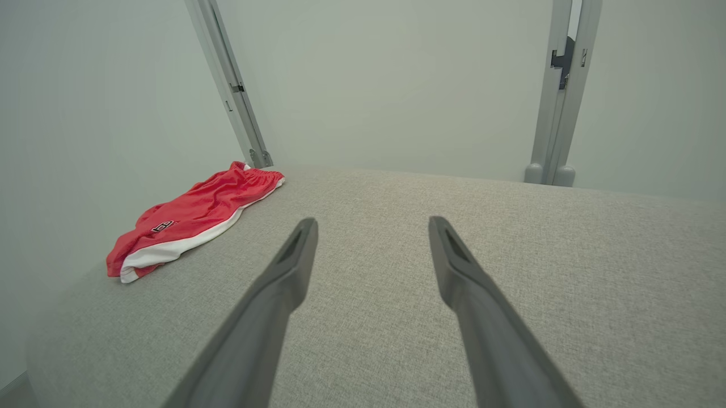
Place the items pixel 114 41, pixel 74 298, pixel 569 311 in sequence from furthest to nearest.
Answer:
pixel 114 41, pixel 74 298, pixel 569 311

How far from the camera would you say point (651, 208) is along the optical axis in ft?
1.044

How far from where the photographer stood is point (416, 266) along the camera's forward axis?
0.287 meters

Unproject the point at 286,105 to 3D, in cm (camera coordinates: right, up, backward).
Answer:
(-27.3, 35.1, -100.0)

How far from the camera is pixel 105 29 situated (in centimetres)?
64.1

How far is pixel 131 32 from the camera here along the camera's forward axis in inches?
27.14

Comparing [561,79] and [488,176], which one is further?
[488,176]

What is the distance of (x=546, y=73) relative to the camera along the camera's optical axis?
609 millimetres

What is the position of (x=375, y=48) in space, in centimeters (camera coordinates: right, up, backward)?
(3.4, 42.0, -75.6)

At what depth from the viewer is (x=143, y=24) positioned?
27.85 inches

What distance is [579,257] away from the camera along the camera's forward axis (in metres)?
0.265

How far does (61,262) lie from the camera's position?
63.3 cm

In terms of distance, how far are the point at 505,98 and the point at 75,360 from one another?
87.1 centimetres

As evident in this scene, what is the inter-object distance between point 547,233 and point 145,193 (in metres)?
0.943

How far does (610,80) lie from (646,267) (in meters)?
0.510

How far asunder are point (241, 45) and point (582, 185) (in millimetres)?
1118

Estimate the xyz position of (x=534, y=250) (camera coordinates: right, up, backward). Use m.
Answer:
(0.173, -0.048, -0.281)

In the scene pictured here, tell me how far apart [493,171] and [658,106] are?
35.1cm

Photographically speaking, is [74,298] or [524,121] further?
[524,121]

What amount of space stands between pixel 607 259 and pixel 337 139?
2.719ft

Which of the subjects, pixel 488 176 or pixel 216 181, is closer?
pixel 216 181

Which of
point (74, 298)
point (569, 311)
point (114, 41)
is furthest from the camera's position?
point (114, 41)

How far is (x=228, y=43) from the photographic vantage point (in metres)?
0.980
